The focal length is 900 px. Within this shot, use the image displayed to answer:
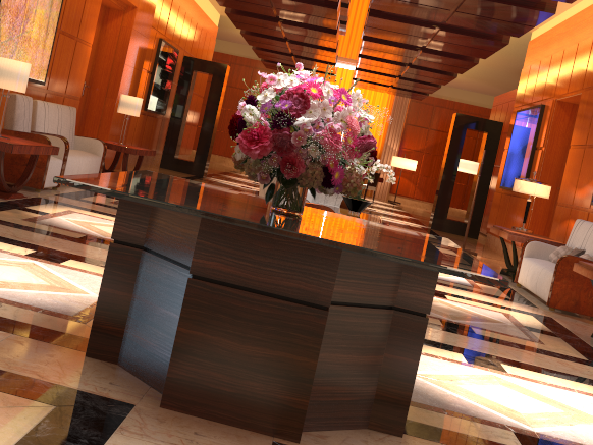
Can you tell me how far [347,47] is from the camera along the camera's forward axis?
2540cm

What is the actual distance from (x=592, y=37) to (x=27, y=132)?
792 centimetres

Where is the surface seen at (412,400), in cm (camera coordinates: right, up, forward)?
(53, -82, 433)

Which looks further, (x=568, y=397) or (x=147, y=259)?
(x=568, y=397)

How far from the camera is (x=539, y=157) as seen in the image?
14422 millimetres

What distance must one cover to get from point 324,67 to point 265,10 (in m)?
8.12

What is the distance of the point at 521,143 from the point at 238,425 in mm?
13276

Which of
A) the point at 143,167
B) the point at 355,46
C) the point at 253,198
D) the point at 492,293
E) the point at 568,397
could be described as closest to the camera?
the point at 253,198

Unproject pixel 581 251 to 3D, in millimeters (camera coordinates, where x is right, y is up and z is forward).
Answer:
(3015, -287, 9956)

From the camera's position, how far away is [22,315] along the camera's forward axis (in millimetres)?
4145

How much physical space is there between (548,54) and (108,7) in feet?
24.3

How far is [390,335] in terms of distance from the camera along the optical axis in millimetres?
3668

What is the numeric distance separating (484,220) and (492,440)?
1826 cm

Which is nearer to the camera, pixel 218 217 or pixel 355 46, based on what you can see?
pixel 218 217

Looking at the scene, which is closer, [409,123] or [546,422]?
[546,422]

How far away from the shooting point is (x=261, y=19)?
16823 mm

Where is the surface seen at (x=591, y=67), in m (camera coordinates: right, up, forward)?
(3.97, 2.10, 12.43)

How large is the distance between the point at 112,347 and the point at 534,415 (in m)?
2.15

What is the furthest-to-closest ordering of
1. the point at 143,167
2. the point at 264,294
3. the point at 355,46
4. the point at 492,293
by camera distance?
the point at 355,46 → the point at 143,167 → the point at 492,293 → the point at 264,294

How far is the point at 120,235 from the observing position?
12.1ft

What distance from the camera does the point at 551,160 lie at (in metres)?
14.3

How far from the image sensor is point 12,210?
7.52 m

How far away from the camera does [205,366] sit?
330 cm
